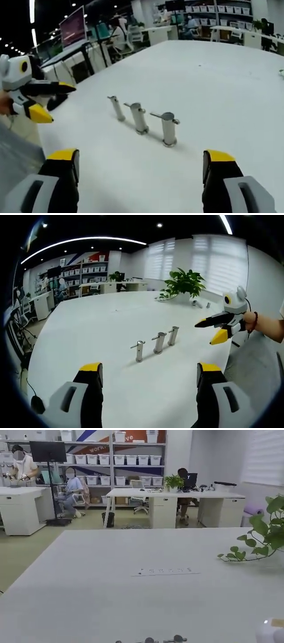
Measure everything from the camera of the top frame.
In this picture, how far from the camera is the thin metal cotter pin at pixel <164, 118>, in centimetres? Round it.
18 cm.
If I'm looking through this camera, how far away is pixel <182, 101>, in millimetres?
305 mm.
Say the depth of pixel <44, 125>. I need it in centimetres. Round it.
34 cm.
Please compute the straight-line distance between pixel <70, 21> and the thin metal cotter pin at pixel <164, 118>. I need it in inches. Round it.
35 in.
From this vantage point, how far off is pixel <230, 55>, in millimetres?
512 mm.
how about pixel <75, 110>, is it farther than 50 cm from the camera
No.
